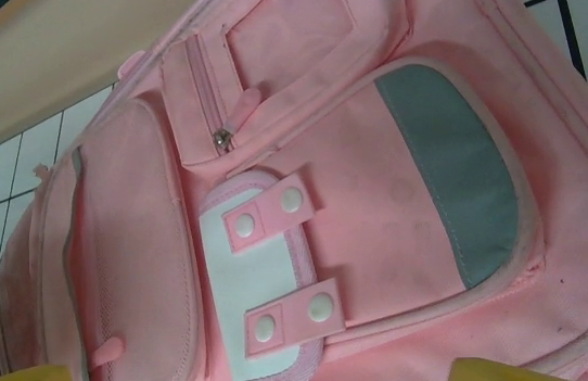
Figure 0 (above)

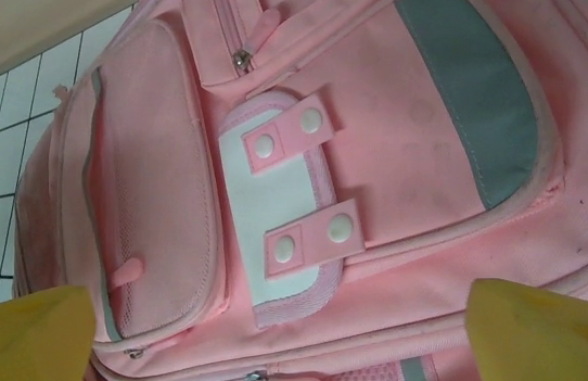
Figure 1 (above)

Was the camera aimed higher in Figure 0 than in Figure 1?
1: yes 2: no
1
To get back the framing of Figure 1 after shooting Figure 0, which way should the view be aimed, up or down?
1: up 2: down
2
